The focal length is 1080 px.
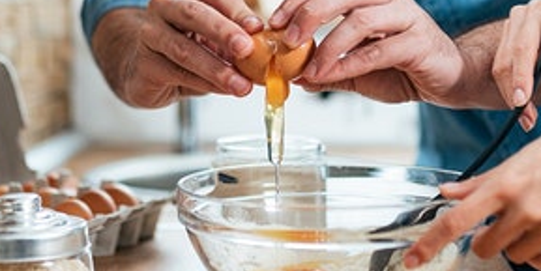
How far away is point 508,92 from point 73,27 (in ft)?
5.18

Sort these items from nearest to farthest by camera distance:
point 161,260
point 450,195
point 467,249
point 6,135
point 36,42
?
point 450,195
point 467,249
point 161,260
point 6,135
point 36,42

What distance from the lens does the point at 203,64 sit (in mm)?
1089

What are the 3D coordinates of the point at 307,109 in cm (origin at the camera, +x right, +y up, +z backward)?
(9, 6, -254)

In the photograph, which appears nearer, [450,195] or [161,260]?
[450,195]

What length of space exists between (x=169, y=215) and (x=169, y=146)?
108 centimetres

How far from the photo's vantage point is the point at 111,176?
1.77 metres

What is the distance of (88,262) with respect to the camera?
0.87 meters

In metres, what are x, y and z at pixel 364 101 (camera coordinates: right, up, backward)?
(0.22, 0.08, -2.50)

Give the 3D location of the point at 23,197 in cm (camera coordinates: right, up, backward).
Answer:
(-20, -5, -86)

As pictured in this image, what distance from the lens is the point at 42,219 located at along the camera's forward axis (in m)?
0.84

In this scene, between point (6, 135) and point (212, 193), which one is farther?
point (6, 135)

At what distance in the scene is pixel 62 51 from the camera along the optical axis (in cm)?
236

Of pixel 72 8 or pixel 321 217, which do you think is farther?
pixel 72 8

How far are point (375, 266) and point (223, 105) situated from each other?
1707mm

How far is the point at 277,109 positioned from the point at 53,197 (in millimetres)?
278

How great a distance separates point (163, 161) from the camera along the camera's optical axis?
1.95 meters

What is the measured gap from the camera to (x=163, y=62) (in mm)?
1175

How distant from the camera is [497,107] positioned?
1211 mm

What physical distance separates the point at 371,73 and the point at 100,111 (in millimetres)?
1402

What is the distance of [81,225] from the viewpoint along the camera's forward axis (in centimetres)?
86

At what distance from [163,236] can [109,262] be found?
136 mm

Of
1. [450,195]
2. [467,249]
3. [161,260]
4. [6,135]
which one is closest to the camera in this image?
[450,195]
